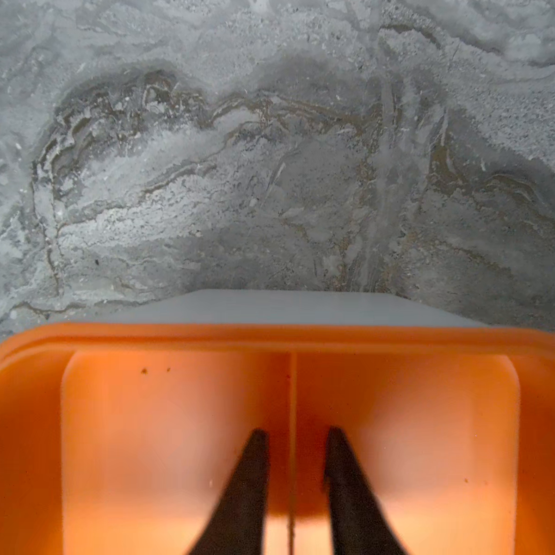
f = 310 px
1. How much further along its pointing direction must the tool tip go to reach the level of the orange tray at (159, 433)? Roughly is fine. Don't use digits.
Six millimetres.
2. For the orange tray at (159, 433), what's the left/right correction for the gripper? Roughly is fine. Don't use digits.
Forty-seven millimetres to the left.
